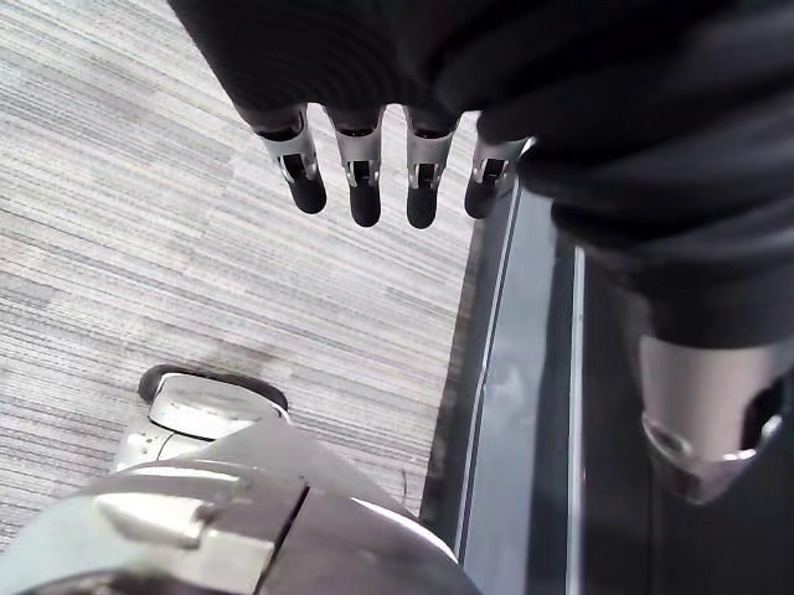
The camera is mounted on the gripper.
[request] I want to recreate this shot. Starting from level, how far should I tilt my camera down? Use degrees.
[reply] 63
